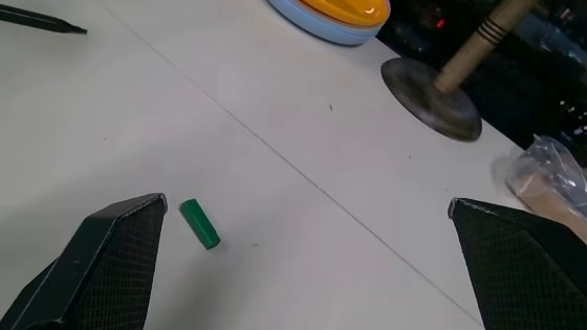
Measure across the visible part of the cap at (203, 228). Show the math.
Physical size ≈ 3.5 cm
Opposite edges: (184, 200), (215, 246)
Size in pixels = √((215 − 184)² + (246 − 200)²) = 55 px
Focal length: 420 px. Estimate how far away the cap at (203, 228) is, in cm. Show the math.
Depth = focal length × physical size / size in pixels = 420 × 3.5 / 55 = 26.7 cm
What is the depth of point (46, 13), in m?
0.35
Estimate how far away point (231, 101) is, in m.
0.39
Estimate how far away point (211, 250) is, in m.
0.26
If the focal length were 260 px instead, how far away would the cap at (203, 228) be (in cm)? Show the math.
Depth = focal length × physical size / size in pixels = 260 × 3.5 / 55 = 16.5 cm
